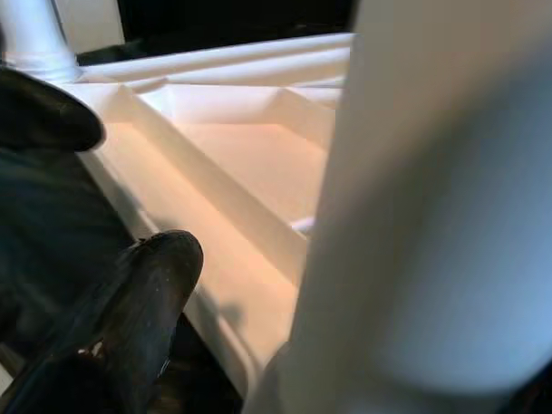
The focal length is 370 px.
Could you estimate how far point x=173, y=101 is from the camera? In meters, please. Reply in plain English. The estimated depth of point x=173, y=101 from the camera is 0.274 meters.
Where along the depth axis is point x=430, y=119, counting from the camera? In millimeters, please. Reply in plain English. The distance from the camera to point x=430, y=119 is 52 millimeters.
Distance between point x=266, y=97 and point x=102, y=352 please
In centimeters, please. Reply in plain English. The vector from point x=266, y=97 to point x=102, y=352 has a length of 25.4 centimeters.
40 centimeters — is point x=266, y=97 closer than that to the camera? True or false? true
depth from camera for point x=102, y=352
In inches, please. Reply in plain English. Seen from the camera, point x=102, y=352 lies at a depth of 2.3 inches.
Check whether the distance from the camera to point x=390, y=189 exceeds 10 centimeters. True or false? false
